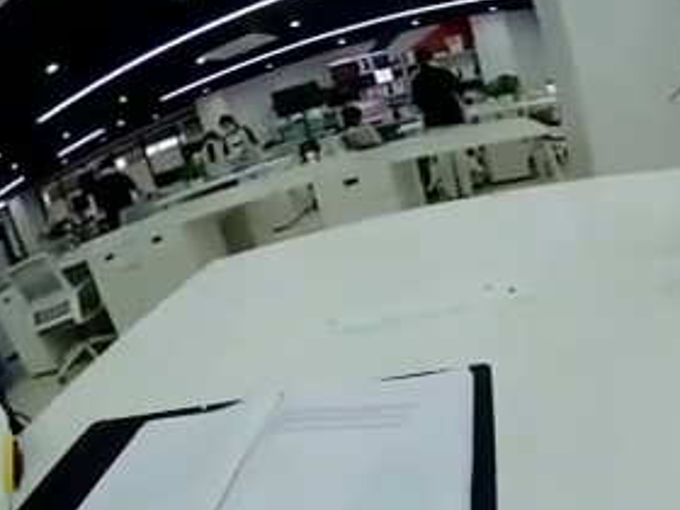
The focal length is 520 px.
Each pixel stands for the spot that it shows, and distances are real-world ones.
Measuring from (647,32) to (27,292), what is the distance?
4093mm

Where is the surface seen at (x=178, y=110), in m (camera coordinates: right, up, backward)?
(-2.012, 1.895, -6.117)

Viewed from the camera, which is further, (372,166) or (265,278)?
(372,166)

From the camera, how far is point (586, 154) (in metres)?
2.615

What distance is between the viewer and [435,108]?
455.8 centimetres

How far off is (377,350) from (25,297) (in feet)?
11.005

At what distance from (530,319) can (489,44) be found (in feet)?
21.782

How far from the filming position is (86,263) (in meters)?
3.146

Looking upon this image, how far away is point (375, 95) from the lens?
514.3cm

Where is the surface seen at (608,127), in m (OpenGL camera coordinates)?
(1.414, 0.758, -2.459)

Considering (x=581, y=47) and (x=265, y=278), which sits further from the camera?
(x=581, y=47)

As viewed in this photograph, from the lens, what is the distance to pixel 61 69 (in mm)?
4652

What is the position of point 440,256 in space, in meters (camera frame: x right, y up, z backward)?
(0.155, 0.000, -0.784)

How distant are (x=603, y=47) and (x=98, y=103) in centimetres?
547.5

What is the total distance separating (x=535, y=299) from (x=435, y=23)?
655.4 cm

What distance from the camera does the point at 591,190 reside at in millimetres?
950

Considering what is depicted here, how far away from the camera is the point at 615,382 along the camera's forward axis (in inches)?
14.09

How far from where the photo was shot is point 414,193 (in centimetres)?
310.7

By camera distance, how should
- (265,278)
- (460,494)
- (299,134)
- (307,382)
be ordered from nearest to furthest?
1. (460,494)
2. (307,382)
3. (265,278)
4. (299,134)

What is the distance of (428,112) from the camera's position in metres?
4.580

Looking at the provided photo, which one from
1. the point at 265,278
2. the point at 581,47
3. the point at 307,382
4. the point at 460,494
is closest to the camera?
the point at 460,494

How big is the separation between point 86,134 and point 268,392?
6.341 m
